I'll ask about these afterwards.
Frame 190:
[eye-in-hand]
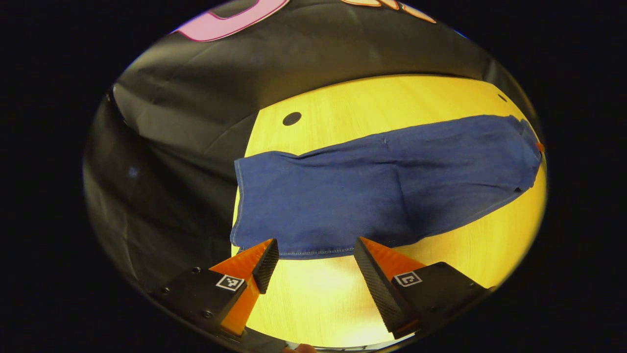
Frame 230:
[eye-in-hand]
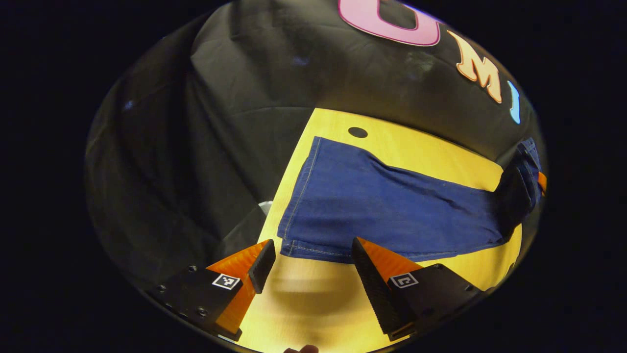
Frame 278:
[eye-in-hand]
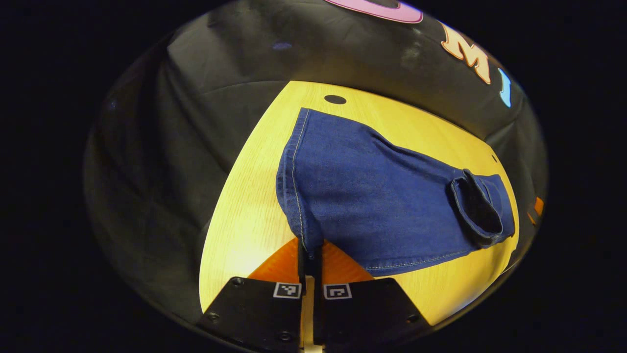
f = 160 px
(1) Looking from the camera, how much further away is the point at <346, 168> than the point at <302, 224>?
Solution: 0.04 m.
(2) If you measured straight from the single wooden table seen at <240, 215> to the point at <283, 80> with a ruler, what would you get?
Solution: 0.38 m.
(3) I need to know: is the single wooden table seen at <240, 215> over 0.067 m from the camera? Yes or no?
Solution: Yes.
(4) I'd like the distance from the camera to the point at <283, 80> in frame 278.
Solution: 0.33 m.
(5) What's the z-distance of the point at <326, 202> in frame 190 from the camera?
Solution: 0.21 m.
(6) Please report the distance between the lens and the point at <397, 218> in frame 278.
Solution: 0.16 m.
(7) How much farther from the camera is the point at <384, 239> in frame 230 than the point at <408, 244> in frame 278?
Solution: 0.04 m.
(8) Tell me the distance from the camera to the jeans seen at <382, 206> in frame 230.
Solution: 0.21 m.
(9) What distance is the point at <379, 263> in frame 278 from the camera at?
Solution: 0.13 m.
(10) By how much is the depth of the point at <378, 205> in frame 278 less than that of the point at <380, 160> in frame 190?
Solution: 0.04 m.
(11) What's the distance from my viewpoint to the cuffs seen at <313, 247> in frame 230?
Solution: 0.17 m.
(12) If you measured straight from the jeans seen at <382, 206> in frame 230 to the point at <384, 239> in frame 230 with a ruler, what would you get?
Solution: 0.06 m.
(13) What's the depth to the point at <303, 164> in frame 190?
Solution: 0.25 m.
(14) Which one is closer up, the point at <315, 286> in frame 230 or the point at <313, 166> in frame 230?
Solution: The point at <315, 286> in frame 230.
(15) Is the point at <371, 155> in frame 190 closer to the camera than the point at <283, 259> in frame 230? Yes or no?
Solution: No.
